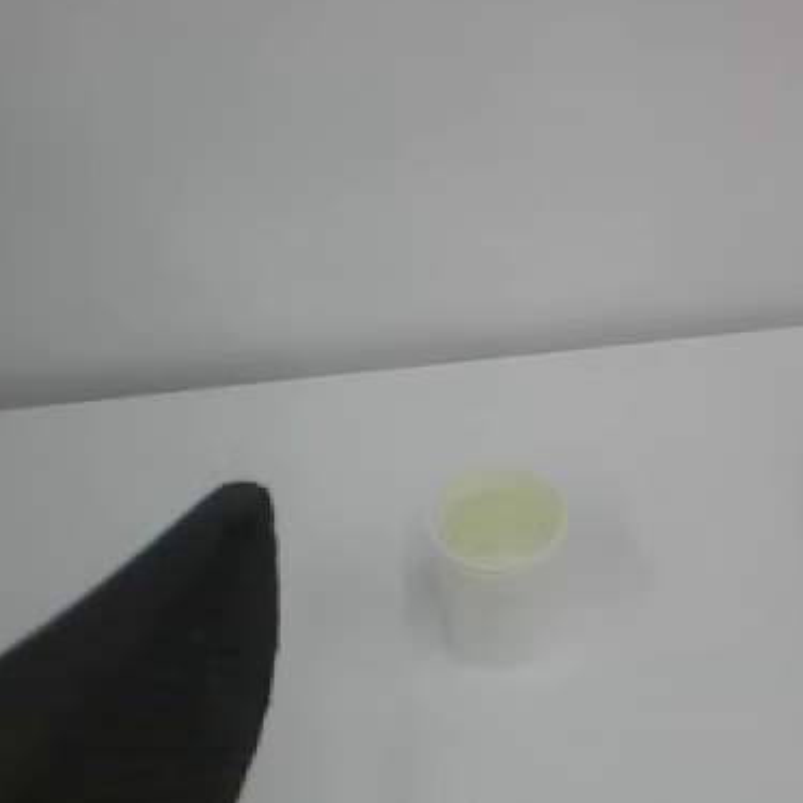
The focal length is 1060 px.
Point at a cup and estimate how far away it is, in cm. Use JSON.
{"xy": [497, 519], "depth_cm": 54.5}
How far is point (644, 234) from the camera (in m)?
0.732
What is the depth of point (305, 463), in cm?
66.5
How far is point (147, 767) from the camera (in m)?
0.082
